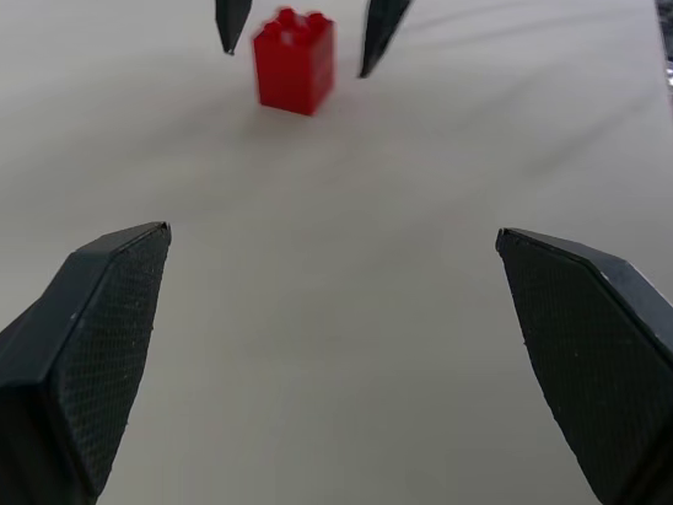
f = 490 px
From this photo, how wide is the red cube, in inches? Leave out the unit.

1.7

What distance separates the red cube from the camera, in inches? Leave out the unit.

9.8

